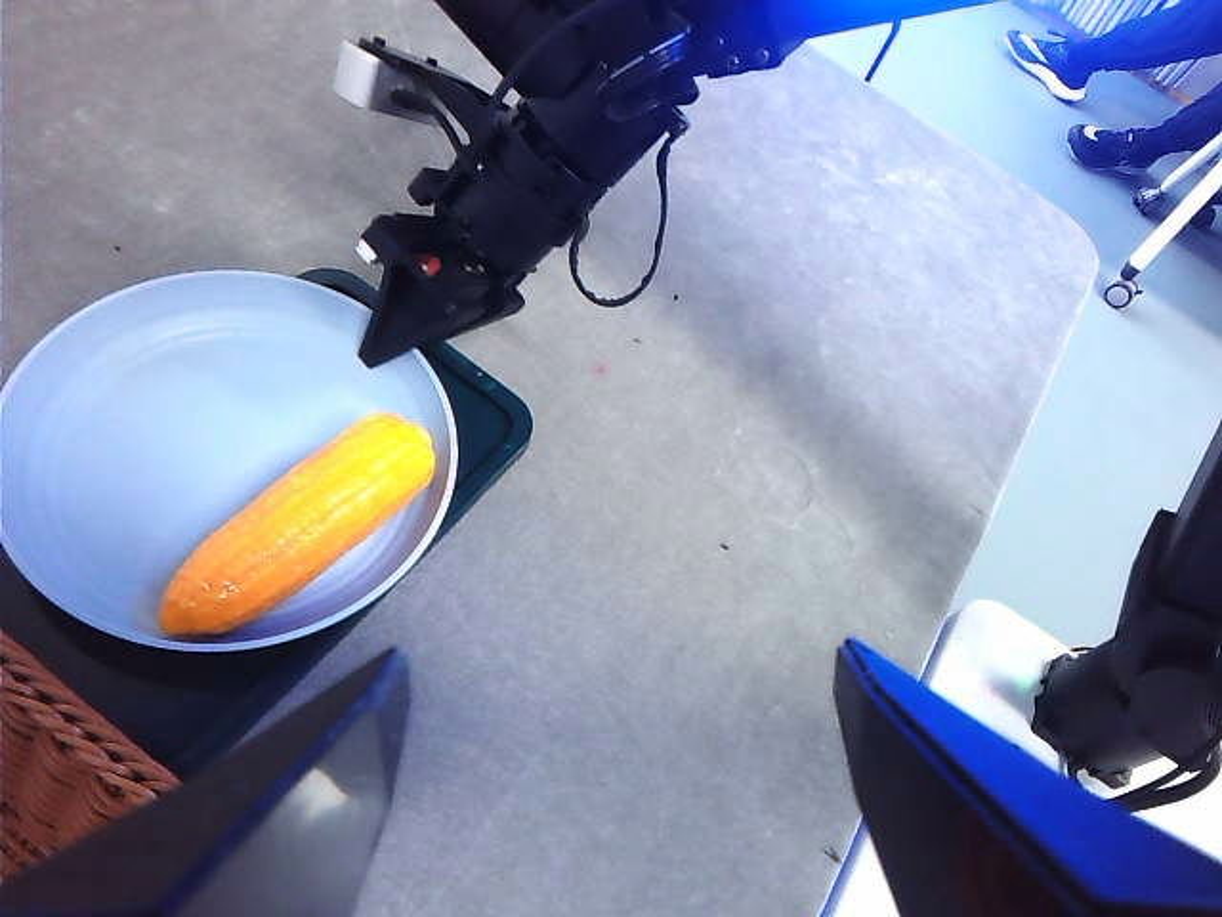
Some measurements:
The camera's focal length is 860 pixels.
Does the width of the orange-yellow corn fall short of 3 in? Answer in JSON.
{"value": true}
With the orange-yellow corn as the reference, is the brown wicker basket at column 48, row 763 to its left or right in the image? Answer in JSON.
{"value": "left"}
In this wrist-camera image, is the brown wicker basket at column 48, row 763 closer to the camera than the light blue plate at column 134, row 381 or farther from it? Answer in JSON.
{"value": "closer"}
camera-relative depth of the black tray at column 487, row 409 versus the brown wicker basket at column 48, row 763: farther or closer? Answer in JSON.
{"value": "farther"}
